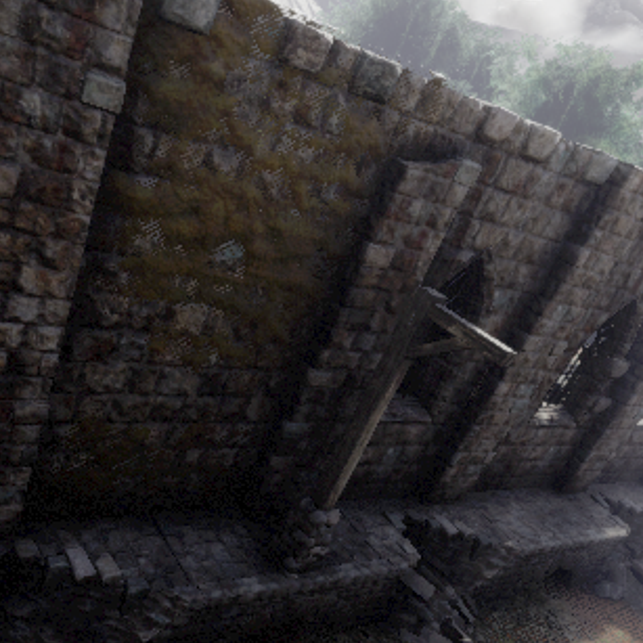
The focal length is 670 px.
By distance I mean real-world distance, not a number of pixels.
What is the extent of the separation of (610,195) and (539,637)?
28.8ft

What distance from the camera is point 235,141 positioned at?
813 centimetres

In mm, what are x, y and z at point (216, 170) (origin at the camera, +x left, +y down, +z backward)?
(1273, -1689, -8170)

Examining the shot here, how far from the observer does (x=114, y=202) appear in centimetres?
754

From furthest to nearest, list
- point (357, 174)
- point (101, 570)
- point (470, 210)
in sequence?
point (470, 210) → point (357, 174) → point (101, 570)

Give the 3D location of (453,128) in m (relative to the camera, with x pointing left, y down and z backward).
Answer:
(-1.66, -2.46, -10.06)

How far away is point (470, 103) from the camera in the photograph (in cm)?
1002

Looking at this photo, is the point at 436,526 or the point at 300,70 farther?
the point at 436,526

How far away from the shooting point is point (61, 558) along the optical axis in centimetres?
835

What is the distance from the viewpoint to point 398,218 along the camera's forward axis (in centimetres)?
980

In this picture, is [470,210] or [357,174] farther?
[470,210]

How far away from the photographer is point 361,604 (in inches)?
442

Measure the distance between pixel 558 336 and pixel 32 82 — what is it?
10515 millimetres

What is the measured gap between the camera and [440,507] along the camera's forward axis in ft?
47.5

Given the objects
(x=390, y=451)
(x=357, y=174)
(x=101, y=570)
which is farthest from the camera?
(x=390, y=451)

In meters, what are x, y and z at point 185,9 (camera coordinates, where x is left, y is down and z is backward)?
(1.40, -2.97, -7.12)

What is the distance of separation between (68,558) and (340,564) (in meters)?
4.61

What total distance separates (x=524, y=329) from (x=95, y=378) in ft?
26.7

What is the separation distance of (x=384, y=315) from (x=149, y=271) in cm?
387

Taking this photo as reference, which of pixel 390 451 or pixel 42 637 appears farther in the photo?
pixel 390 451

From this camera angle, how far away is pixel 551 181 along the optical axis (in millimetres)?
11808

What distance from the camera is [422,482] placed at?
14341mm

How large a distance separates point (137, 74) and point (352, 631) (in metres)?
9.45
